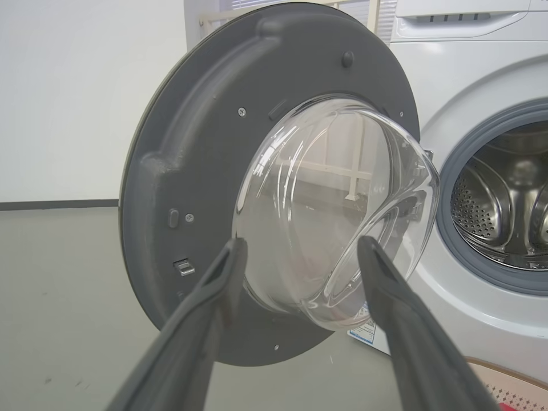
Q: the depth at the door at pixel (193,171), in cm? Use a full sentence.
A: In this image, the depth of the door at pixel (193,171) is roughly 24.9 centimetres.
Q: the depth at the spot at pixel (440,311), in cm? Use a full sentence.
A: In this image, the depth of the spot at pixel (440,311) is roughly 56.3 centimetres.
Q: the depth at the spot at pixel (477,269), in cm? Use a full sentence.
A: In this image, the depth of the spot at pixel (477,269) is roughly 51.6 centimetres.
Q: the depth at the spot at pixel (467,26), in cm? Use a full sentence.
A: In this image, the depth of the spot at pixel (467,26) is roughly 42.7 centimetres.
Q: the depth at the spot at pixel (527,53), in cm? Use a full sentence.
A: In this image, the depth of the spot at pixel (527,53) is roughly 38.2 centimetres.
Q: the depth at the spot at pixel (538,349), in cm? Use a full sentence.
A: In this image, the depth of the spot at pixel (538,349) is roughly 45.8 centimetres.
